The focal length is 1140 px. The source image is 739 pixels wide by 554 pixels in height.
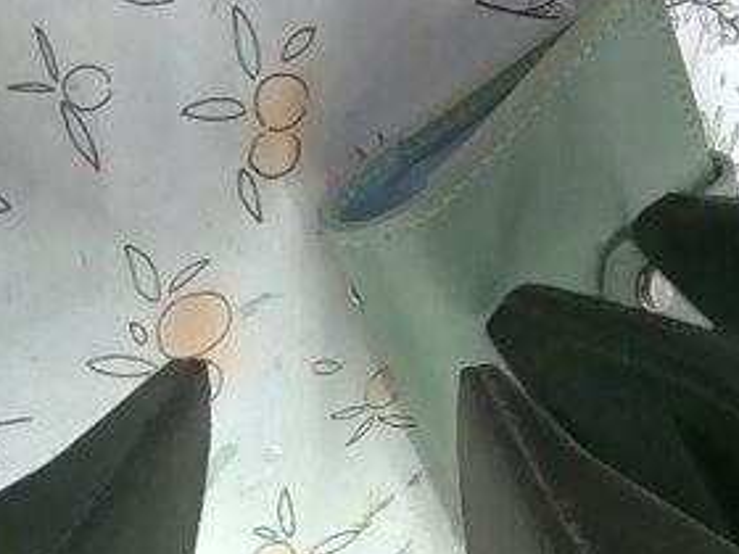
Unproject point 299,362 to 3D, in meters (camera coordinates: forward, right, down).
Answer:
(0.190, -0.012, 0.014)

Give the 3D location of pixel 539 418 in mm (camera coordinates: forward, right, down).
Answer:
(123, 18, 15)

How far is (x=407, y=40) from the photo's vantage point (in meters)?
0.18

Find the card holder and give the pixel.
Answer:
[534, 178]

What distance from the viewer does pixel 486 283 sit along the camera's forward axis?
182mm

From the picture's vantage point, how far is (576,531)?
9.1 cm

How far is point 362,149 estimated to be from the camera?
0.605 feet

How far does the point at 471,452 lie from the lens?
0.14 metres

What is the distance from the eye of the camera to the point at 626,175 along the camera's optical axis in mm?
200

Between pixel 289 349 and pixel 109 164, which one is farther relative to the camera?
pixel 289 349

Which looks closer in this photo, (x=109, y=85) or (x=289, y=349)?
(x=109, y=85)

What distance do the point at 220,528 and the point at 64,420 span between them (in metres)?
0.04

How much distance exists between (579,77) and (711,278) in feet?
0.13

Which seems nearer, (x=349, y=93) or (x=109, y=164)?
(x=109, y=164)

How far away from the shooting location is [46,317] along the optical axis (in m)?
0.16

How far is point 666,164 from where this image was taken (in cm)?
20.7
